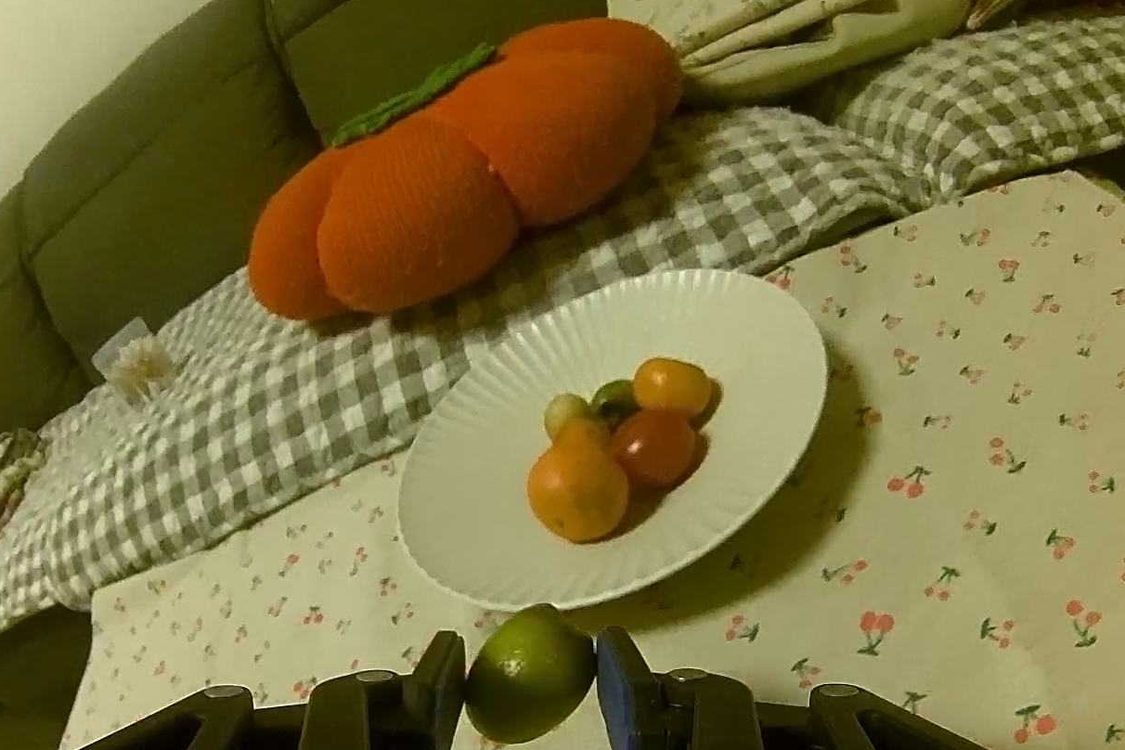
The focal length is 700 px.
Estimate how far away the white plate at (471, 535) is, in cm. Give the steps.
Actual size ≈ 20.6 cm
Edge pixels: (406, 548), (819, 335)
Size in pixels = √((819 - 406)² + (548 - 335)²) = 465 px
Depth = focal length · actual size / size in pixels = 700 · 20.6 / 465 = 31.0 cm
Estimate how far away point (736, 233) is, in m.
0.38
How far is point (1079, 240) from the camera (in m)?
0.26
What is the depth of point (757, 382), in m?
0.30
